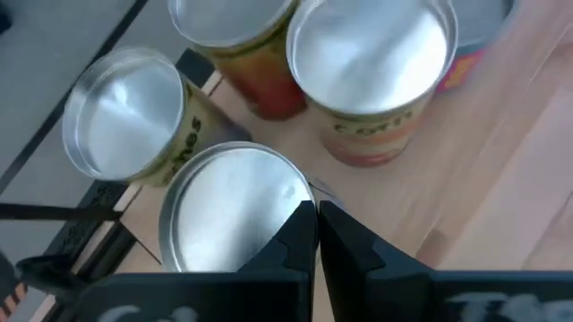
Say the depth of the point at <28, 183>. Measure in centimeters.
109.6

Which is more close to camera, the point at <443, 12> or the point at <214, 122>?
point at <443, 12>

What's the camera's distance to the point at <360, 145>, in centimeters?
15.2

